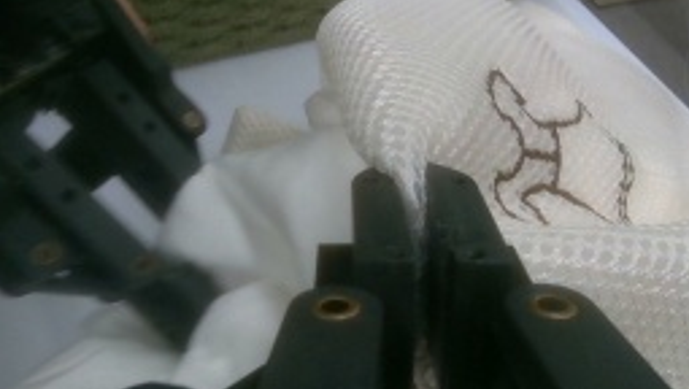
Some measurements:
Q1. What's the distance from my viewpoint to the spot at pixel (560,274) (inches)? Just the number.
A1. 4.6

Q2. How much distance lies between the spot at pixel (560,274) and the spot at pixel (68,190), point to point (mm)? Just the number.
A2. 109

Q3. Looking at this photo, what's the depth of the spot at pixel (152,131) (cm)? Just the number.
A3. 15.8

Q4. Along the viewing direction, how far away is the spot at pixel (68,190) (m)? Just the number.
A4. 0.134

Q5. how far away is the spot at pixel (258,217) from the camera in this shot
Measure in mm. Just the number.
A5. 151

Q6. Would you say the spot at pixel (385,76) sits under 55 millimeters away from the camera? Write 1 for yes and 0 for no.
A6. 0

